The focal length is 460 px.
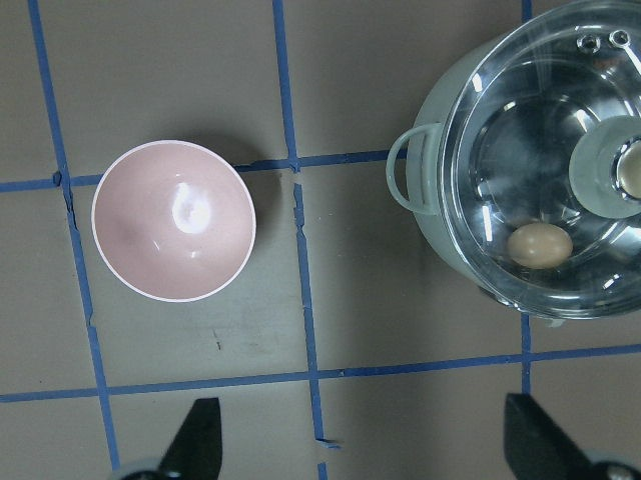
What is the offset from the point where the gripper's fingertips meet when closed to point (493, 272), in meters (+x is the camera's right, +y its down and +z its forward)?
(0.121, -0.033, 0.206)

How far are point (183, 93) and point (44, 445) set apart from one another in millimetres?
433

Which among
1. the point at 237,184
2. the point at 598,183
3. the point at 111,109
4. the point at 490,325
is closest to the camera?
the point at 598,183

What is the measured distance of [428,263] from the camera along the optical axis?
1.639 feet

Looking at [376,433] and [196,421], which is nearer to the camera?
[196,421]

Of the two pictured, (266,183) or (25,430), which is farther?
(25,430)

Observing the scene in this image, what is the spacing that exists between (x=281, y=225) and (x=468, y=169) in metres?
0.195

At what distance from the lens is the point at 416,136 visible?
39.2 centimetres

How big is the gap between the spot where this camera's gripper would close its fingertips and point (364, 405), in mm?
392

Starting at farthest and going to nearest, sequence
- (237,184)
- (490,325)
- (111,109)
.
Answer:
(490,325)
(111,109)
(237,184)

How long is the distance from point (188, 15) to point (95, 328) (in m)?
0.344

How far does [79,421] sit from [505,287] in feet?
1.590

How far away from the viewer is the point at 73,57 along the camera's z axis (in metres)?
0.460

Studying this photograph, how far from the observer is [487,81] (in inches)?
13.67

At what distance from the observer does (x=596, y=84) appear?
407 mm

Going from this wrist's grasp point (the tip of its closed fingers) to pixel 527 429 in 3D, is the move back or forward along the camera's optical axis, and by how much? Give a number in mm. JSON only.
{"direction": "back", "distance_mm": 31}

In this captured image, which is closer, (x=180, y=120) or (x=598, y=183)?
(x=598, y=183)

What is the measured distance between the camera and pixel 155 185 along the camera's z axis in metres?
0.469

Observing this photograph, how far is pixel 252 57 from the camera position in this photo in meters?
0.461

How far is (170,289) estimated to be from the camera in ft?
1.463

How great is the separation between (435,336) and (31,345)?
44.8 cm

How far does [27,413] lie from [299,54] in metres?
0.501

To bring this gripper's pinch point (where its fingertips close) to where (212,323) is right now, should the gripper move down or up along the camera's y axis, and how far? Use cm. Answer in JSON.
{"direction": "down", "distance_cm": 3.3}

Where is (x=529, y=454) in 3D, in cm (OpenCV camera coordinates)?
(5.7, 5.9, 12.8)

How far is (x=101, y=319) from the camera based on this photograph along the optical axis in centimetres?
50.9

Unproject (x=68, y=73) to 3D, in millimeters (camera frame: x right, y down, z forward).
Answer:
(-254, -168, 462)

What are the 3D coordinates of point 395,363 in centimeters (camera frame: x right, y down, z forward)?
(8.0, 13.7, 52.0)
